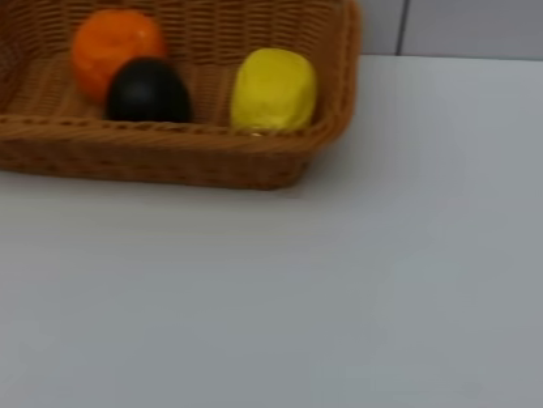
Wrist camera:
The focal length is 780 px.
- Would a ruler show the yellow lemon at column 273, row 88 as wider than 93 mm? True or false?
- false
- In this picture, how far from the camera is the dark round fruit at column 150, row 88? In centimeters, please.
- approx. 51.6 cm
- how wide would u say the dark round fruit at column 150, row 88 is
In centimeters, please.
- approx. 5.2 cm
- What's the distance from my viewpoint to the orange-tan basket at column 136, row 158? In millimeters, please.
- approx. 524 mm
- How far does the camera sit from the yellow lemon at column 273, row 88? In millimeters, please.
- approx. 512 mm
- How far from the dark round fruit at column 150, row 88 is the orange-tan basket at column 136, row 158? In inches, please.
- approx. 1.8 in
